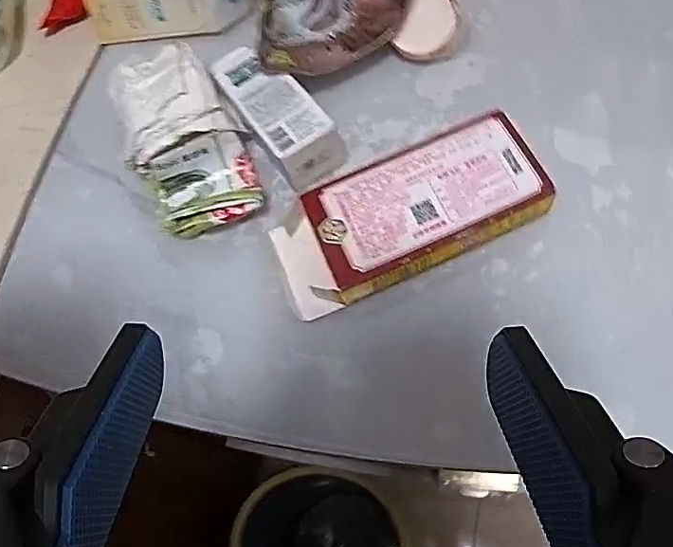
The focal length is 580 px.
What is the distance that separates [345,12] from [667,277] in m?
0.25

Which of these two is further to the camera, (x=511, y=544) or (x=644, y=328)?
(x=511, y=544)

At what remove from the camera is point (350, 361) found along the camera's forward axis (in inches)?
11.51

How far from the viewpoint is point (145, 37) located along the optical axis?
41.9 centimetres

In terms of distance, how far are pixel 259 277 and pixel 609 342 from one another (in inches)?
7.43

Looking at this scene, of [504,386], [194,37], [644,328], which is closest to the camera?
[504,386]

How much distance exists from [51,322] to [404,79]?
0.881ft

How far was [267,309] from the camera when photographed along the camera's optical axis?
1.019 feet

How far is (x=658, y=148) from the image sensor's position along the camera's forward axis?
0.31 m

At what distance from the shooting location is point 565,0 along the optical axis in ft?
1.19

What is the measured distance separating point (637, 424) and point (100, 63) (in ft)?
1.49

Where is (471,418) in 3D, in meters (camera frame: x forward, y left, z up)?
(0.271, -0.065, -0.071)

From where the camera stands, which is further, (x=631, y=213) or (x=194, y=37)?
(x=194, y=37)

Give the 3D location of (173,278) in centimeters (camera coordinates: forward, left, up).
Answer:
(32.6, 9.2, -0.4)

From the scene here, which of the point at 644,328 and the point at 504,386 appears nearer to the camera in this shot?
the point at 504,386

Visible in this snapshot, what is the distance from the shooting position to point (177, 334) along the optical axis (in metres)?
0.31

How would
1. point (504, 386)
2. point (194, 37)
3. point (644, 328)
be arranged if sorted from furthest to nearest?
point (194, 37)
point (644, 328)
point (504, 386)

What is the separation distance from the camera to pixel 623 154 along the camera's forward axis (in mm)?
311

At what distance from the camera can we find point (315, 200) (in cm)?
30.8

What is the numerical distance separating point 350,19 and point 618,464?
0.33m

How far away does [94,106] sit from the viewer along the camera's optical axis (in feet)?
1.30

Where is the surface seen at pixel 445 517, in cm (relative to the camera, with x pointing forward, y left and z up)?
(94.8, -19.0, -43.0)

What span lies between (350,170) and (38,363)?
0.722 feet
